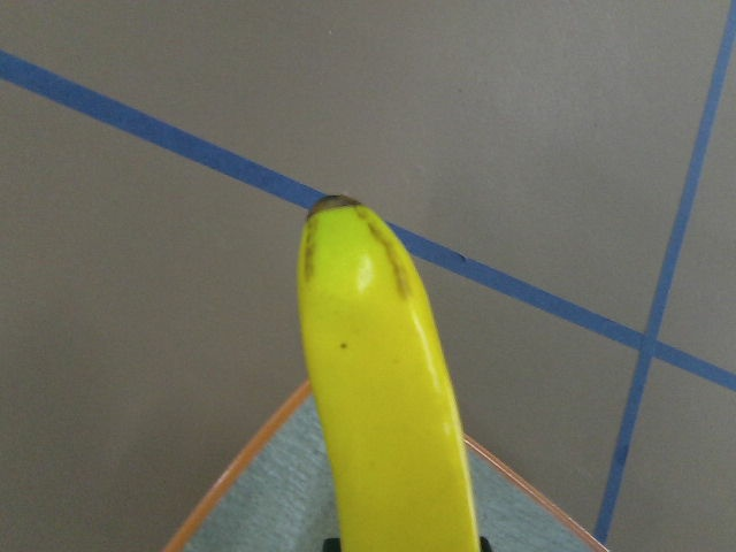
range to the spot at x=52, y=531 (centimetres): 21.1
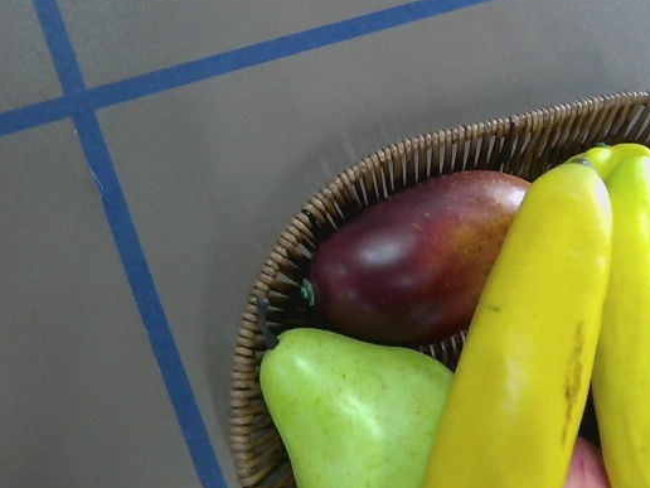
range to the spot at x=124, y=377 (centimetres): 25.6
